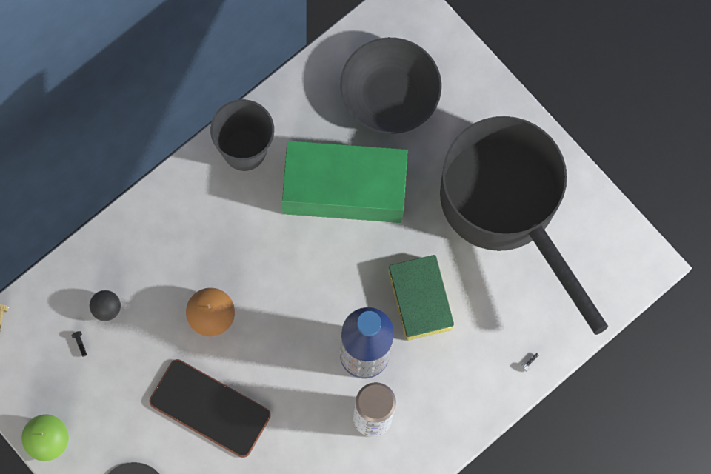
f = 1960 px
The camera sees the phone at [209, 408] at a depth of 2.67 metres.
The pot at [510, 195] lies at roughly 2.76 metres from the camera.
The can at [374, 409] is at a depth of 2.54 metres.
